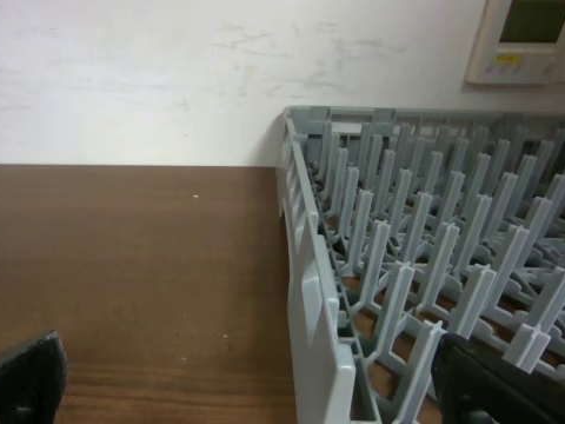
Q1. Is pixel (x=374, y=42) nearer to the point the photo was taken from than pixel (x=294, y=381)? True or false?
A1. false

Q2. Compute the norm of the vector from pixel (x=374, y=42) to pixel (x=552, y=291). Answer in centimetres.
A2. 42 centimetres

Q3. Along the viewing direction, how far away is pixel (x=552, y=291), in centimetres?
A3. 25 centimetres

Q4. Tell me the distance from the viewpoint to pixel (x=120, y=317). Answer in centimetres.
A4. 32 centimetres

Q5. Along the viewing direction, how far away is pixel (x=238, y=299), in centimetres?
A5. 35 centimetres

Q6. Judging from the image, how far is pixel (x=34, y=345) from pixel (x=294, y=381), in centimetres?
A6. 23 centimetres

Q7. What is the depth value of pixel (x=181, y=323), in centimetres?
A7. 32 centimetres

